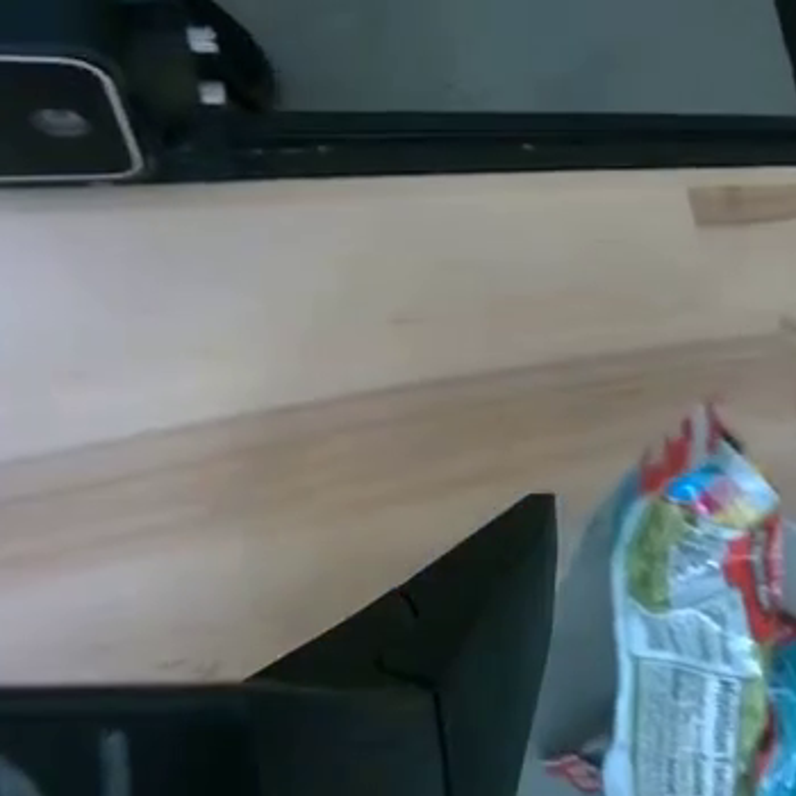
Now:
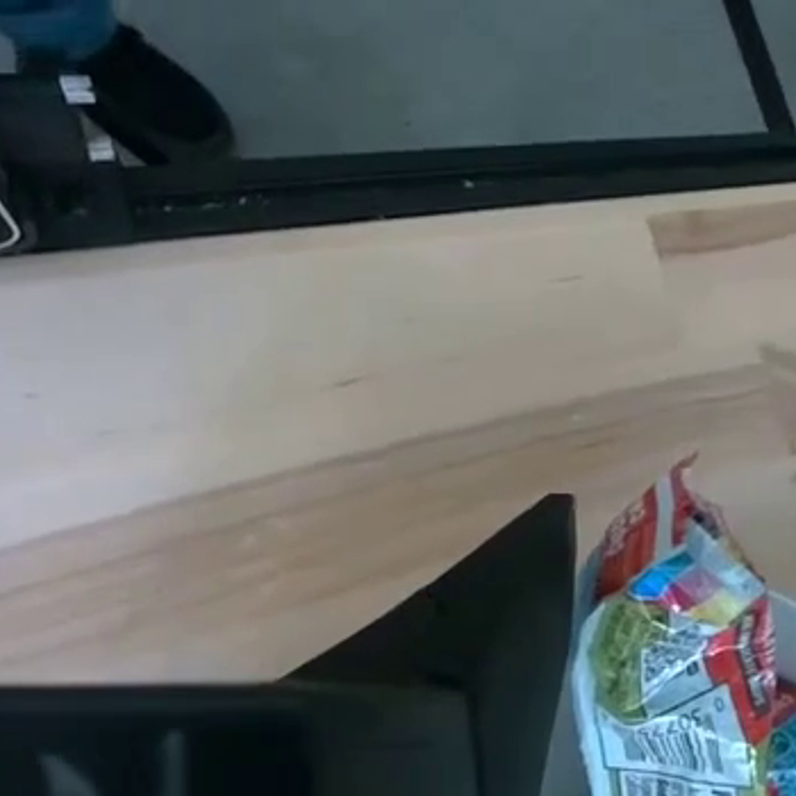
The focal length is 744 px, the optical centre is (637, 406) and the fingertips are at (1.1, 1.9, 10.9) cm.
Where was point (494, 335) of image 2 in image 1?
[541, 287]
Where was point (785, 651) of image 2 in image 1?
[790, 584]
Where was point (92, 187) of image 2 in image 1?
[196, 126]
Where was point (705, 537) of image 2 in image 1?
[733, 453]
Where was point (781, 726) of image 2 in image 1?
[780, 649]
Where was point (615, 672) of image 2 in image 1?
[647, 564]
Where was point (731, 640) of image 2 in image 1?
[746, 549]
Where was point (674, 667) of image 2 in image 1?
[696, 567]
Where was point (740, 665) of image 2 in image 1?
[752, 574]
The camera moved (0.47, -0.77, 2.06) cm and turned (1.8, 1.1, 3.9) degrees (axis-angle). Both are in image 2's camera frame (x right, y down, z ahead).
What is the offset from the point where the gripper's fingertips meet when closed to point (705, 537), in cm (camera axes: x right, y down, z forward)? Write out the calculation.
Same point in image 1: (733, 453)
Lens distortion: small
With the camera's turn undone = (733, 453) rotated by (-1.8, -1.1, -3.9) degrees = (722, 470)
Parallax in y = 470 − 537 = -67 px
Pixels from centre = 470 − 406 = 64 px
Depth = (focal length × move down − pixels from centre × move ahead) ÷ parallax = (744 × (-0.77) − 64 × 2.06) ÷ (-67) = (-572.88 − 131.84) ÷ (-67) = -704.72 ÷ (-67) = 10.5 cm
Right of the camera = (x − centre x) × depth ÷ focal length = (705 − 637) × 10.5 ÷ 744 = 1.0 cm
Down from the camera = (y − centre y) × depth ÷ focal length = (537 − 406) × 10.5 ÷ 744 = 1.8 cm
Offset = (right, down, depth) − fingertips = (1.0, 1.8, 10.5) − (1.1, 1.9, 10.9) = (-0.1, -0.1, -0.4) cm
If I closed now, would that point be between the fingertips? yes
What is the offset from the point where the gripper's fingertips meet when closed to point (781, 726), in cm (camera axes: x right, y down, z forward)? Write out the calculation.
Same point in image 1: (780, 649)
Lens distortion: small
With the camera's turn undone = (780, 649) rotated by (-1.8, -1.1, -3.9) degrees = (784, 664)
Parallax in y = 664 − 726 = -62 px
Pixels from centre = 664 − 406 = 258 px
Depth = (focal length × move down − pixels from centre × move ahead) ÷ parallax = (744 × (-0.77) − 258 × 2.06) ÷ (-62) = (-572.88 − 531.48) ÷ (-62) = -1104.36 ÷ (-62) = 17.8 cm
Right of the camera = (x − centre x) × depth ÷ focal length = (781 − 637) × 17.8 ÷ 744 = 3.4 cm
Down from the camera = (y − centre y) × depth ÷ focal length = (726 − 406) × 17.8 ÷ 744 = 7.7 cm
Offset = (right, down, depth) − fingertips = (3.4, 7.7, 17.8) − (1.1, 1.9, 10.9) = (2.3, 5.8, 6.9) cm
If I closed now, would that point be between the fingertips? no
